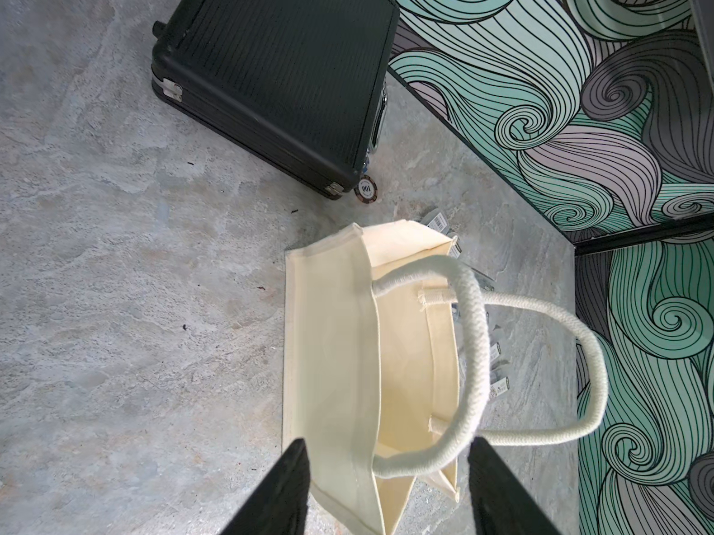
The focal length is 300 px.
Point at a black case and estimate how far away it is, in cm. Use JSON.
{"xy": [272, 68], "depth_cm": 31.8}
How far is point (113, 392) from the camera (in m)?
0.25
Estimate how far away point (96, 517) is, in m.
0.23
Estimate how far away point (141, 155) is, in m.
0.28
